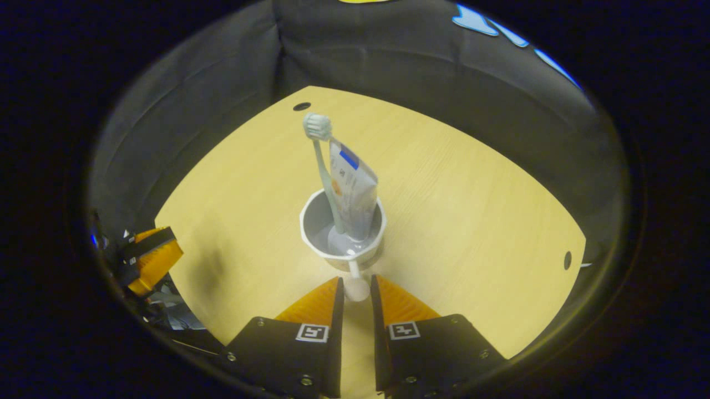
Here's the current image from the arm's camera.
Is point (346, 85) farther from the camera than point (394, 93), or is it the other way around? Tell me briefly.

Farther: point (346, 85)

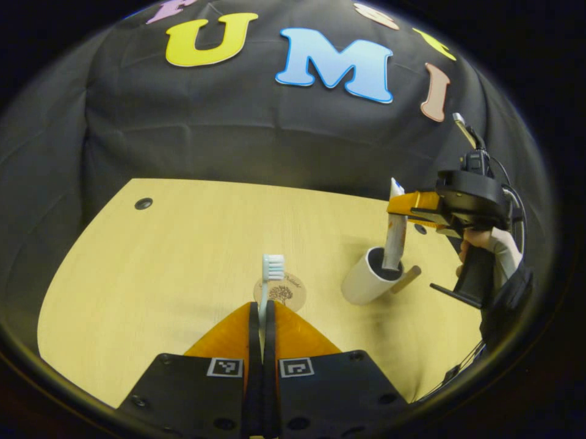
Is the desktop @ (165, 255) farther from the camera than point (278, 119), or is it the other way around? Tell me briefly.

Farther: point (278, 119)

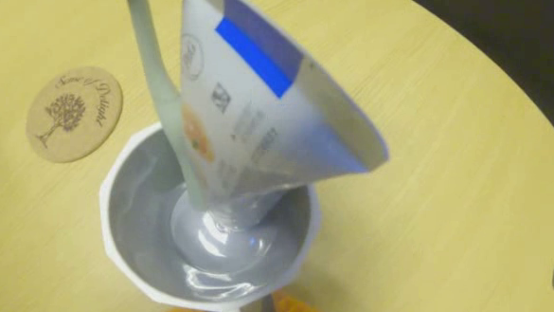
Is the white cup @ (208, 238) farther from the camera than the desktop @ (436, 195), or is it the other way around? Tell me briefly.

Farther: the desktop

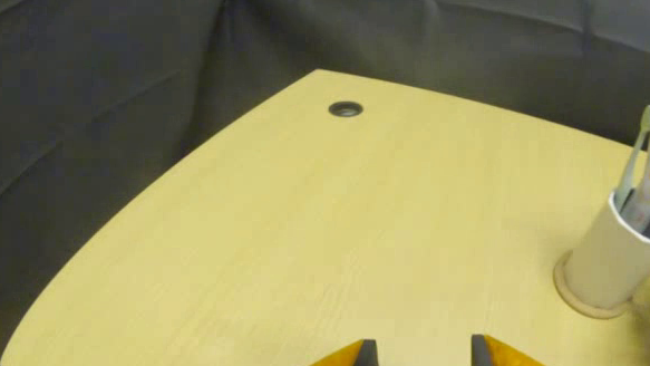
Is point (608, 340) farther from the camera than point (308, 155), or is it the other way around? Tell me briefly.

Farther: point (308, 155)

